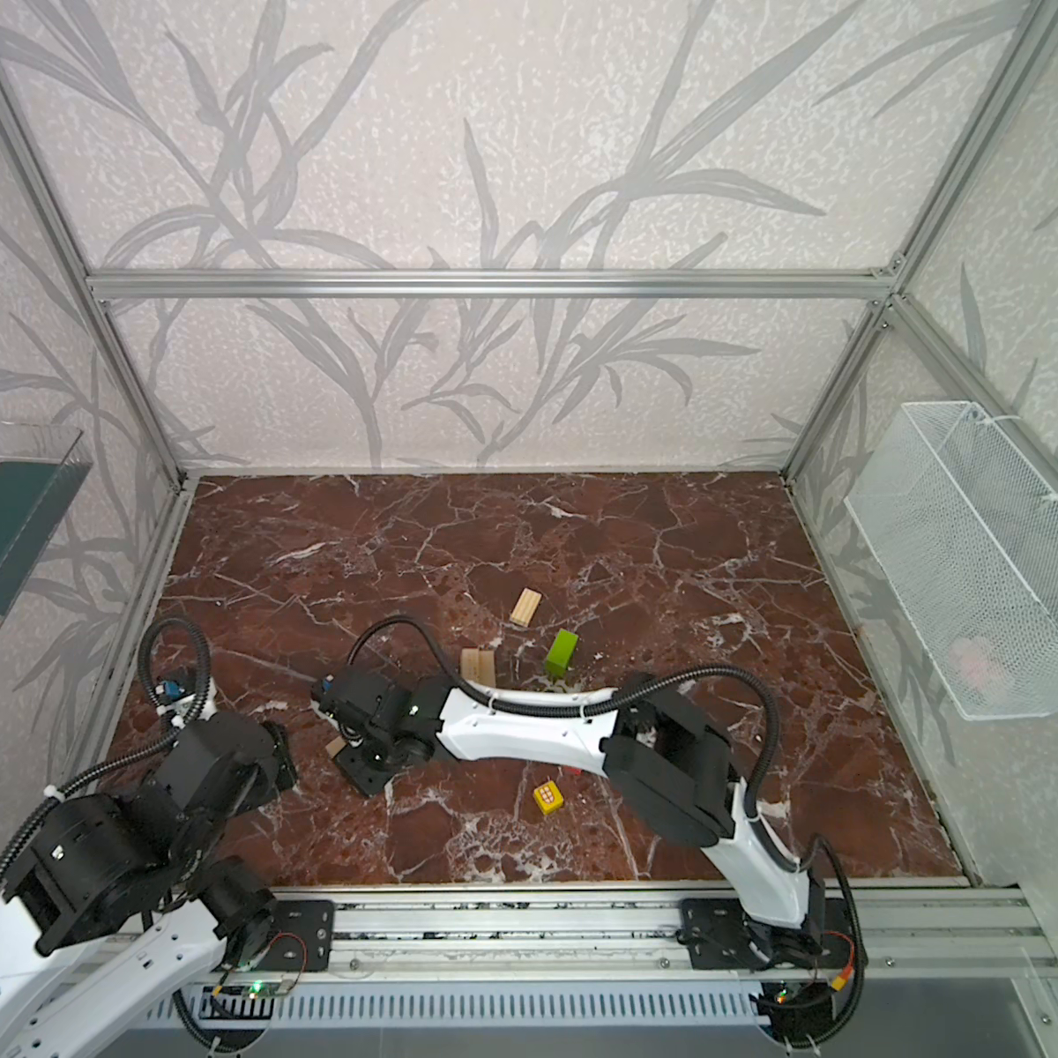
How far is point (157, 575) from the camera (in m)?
1.123
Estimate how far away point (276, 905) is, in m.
0.675
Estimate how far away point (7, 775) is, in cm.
82.7
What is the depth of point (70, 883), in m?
0.422
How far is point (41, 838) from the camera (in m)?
0.439
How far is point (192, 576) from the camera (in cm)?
109.3
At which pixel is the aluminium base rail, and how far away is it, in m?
(599, 931), 0.768 m
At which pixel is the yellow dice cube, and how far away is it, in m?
(547, 795), 0.841 m
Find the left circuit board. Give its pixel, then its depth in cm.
(256, 989), 72.2 cm
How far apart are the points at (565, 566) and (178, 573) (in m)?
0.655
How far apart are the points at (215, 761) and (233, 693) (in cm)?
50.8
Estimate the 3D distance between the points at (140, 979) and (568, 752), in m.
0.433
